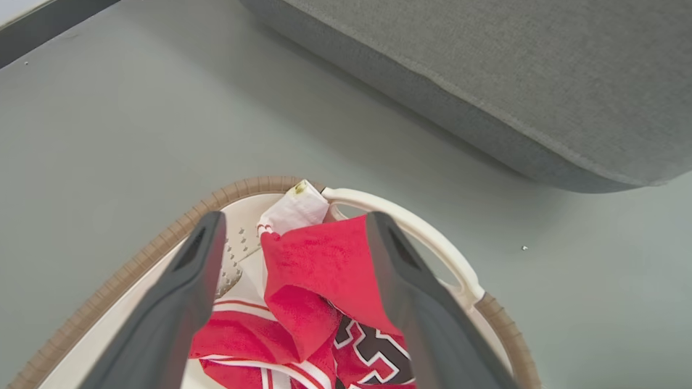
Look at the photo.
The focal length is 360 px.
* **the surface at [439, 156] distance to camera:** 0.476 m.
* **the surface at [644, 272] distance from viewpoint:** 0.457 m.
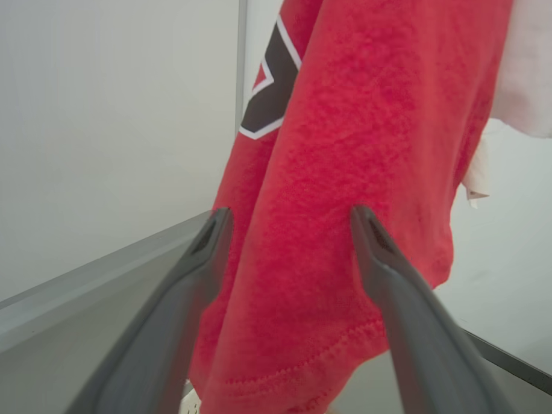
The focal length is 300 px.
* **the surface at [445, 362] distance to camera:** 0.059 m.
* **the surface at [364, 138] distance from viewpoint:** 0.112 m.
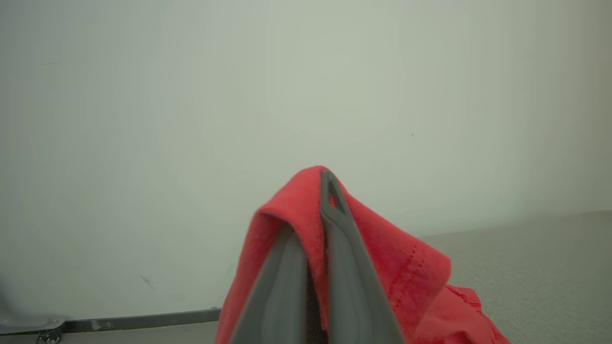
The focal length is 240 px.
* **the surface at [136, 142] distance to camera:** 0.655 m.
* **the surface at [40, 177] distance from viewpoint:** 0.655 m.
